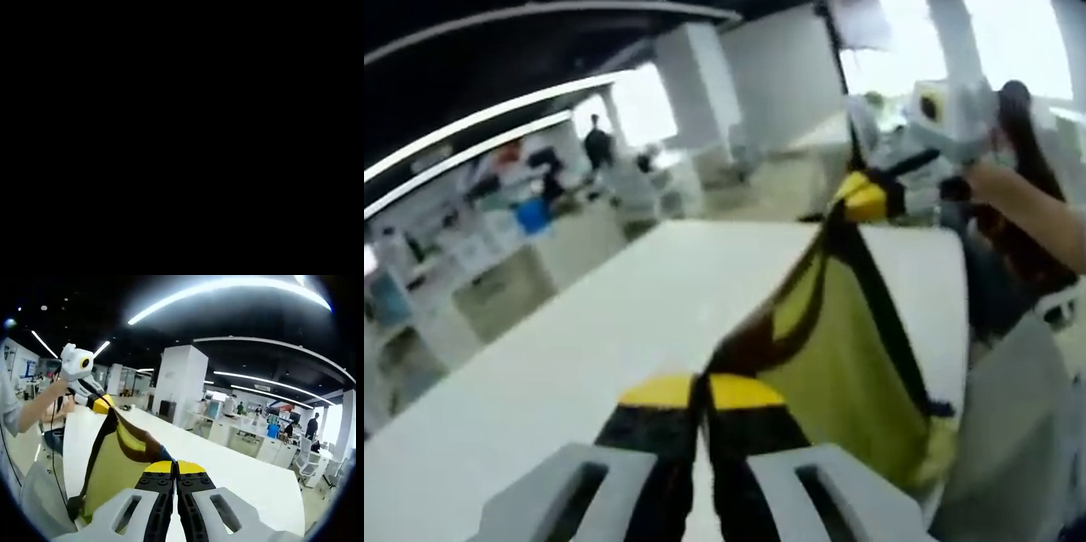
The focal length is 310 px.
1. Which would the camera see as farther away: the white counter at column 586, row 367 or the surface at column 729, row 399?
A) the surface at column 729, row 399
B) the white counter at column 586, row 367
B)
2. Of the surface at column 648, row 222 and the surface at column 506, row 289, which is a longer way from the camera?
A) the surface at column 506, row 289
B) the surface at column 648, row 222
A)
3. Is the surface at column 508, row 189 set back farther from the camera than the surface at column 806, row 140?
A) Yes
B) No
A)
4. How far away does the surface at column 468, row 73 sit from the point where this was shot?
A) 1.09 m
B) 2.16 m
C) 8.48 m
D) 4.28 m
B)
5. Depth reading at the surface at column 932, row 123?
A) 0.34 m
B) 0.20 m
C) 0.58 m
B)
